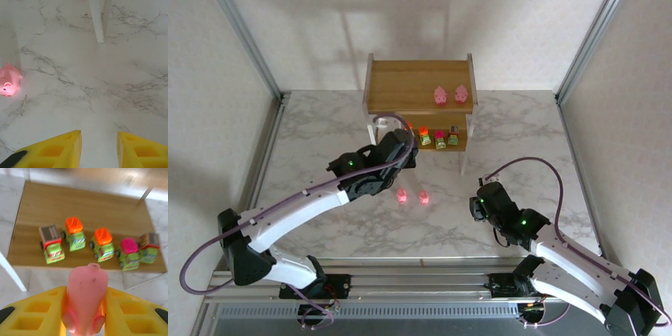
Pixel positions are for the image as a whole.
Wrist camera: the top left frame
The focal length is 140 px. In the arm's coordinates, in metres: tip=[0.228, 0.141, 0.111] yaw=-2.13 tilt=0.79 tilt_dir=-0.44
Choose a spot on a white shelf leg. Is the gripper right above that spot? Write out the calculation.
White shelf leg: at (99, 21)
Where the gripper would land: (108, 136)
Gap right in the image ≈ -0.005 m
Gap up in the image ≈ 0.144 m
Image right, in the arm's axes = (cos(yaw), sin(yaw)) = (cos(-2.13), sin(-2.13)) = (-0.531, -0.848)
Image up, in the arm's axes = (-sin(yaw), cos(yaw)) = (0.848, -0.531)
Move = gap right * image right + gap up * image up = -0.005 * (-0.531, -0.848) + 0.144 * (0.848, -0.531) = (0.125, -0.072) m
New position = tip + move = (0.228, 0.141) + (0.125, -0.072) = (0.353, 0.069) m
Length of the move = sqrt(0.125^2 + (-0.072)^2) = 0.144 m
Lined up (within 0.02 m)? 0.144 >= 0.02, so no
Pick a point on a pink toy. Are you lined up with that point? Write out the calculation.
Pink toy: at (7, 81)
Where the gripper would land: (108, 136)
Gap right in the image ≈ -0.146 m
Gap up in the image ≈ 0.077 m
Image right, in the arm's axes = (cos(yaw), sin(yaw)) = (cos(-2.13), sin(-2.13)) = (-0.531, -0.848)
Image up, in the arm's axes = (-sin(yaw), cos(yaw)) = (0.848, -0.531)
Move = gap right * image right + gap up * image up = -0.146 * (-0.531, -0.848) + 0.077 * (0.848, -0.531) = (0.143, 0.083) m
New position = tip + move = (0.228, 0.141) + (0.143, 0.083) = (0.371, 0.224) m
Length of the move = sqrt(0.143^2 + 0.083^2) = 0.165 m
Lined up (within 0.02 m)? 0.165 >= 0.02, so no
